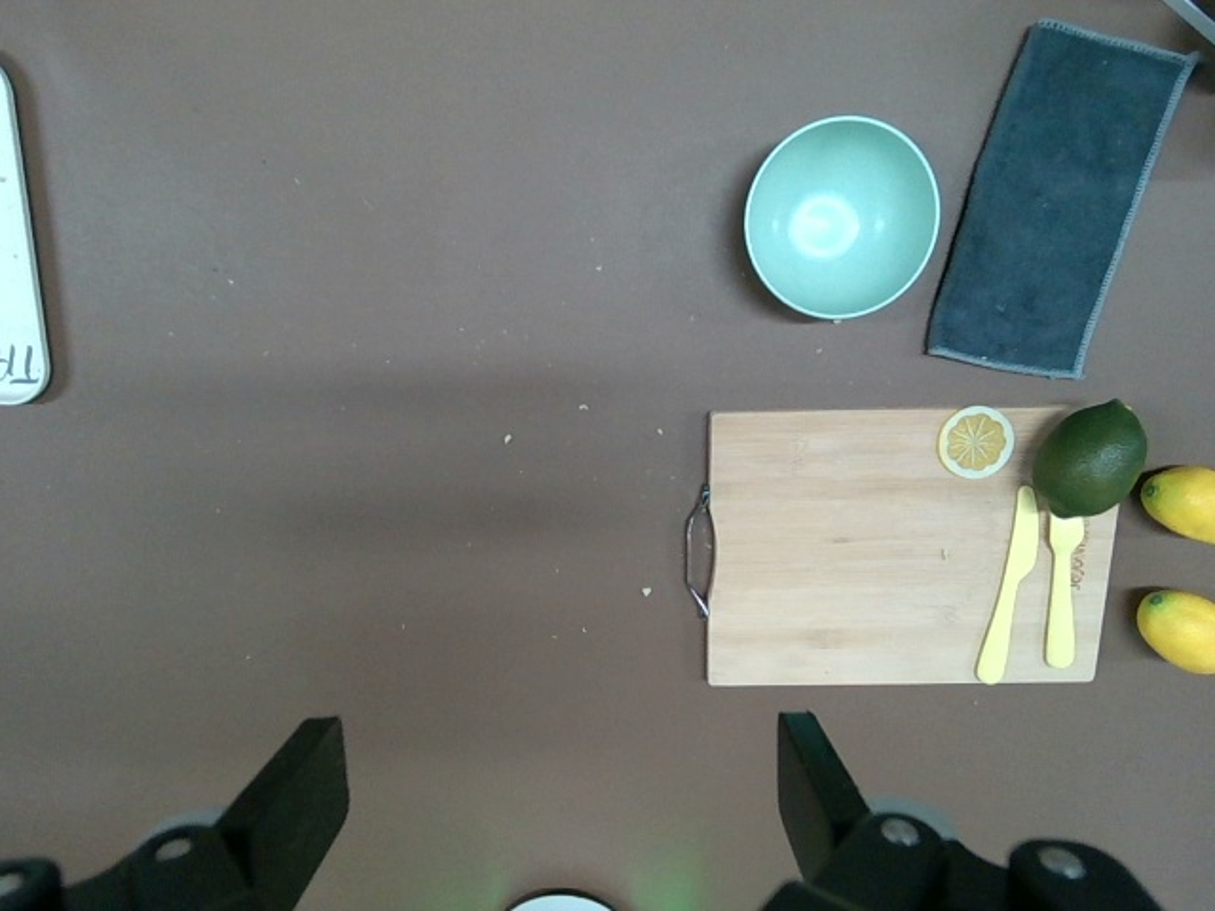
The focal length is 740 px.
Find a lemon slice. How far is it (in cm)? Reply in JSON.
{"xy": [976, 437], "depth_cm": 56.9}
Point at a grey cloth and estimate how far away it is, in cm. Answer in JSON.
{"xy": [1090, 99], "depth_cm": 52.2}
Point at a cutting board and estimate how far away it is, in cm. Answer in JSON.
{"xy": [859, 568], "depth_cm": 59.8}
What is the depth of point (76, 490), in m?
0.612
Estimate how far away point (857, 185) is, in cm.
52.8
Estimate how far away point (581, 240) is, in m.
0.557
